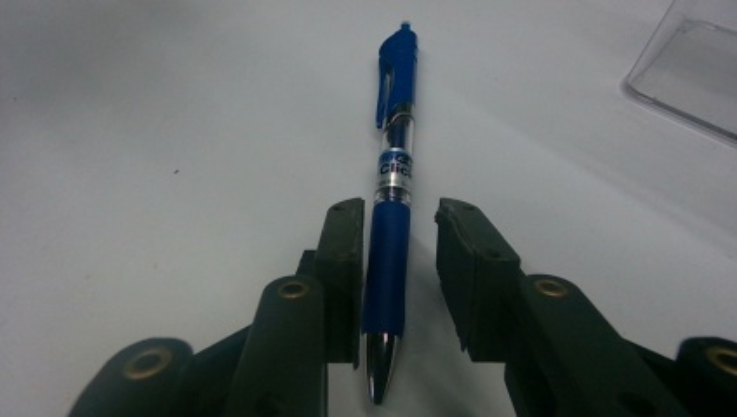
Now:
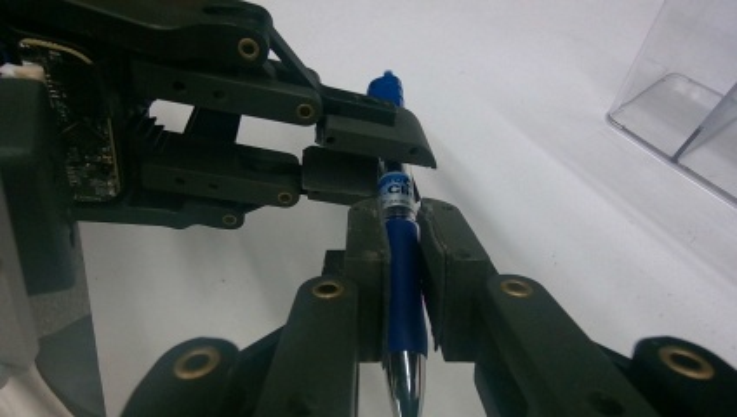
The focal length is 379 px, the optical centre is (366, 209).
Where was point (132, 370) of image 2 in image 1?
out of view
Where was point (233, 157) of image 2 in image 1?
moved
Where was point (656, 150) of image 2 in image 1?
[714, 130]
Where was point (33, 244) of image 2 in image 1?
moved
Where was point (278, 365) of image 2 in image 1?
on the gripper
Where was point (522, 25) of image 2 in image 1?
out of view
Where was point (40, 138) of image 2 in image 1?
moved
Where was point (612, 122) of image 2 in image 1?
[635, 95]
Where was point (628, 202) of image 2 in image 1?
[708, 221]
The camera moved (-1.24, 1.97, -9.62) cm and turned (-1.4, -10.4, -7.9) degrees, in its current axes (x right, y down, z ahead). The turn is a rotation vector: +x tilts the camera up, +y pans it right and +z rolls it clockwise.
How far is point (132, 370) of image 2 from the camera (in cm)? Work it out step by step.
Match in image 1: out of view, so can't triangulate
Estimated depth ≈ 18.4 cm
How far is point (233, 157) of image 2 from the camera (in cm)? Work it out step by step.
Match in image 1: it moved, so can't triangulate
Estimated depth ≈ 12.9 cm
